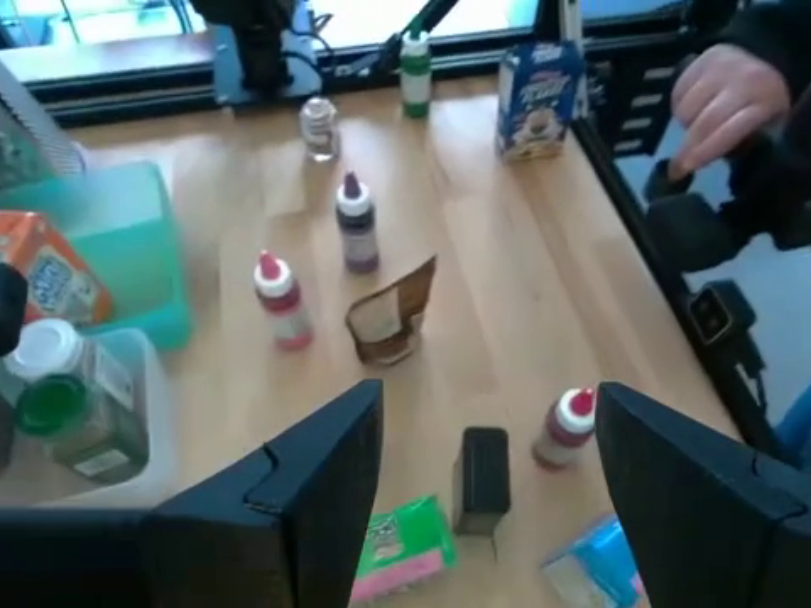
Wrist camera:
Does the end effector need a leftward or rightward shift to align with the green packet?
left
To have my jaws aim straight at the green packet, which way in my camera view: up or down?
down
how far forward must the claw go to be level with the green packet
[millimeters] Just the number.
135
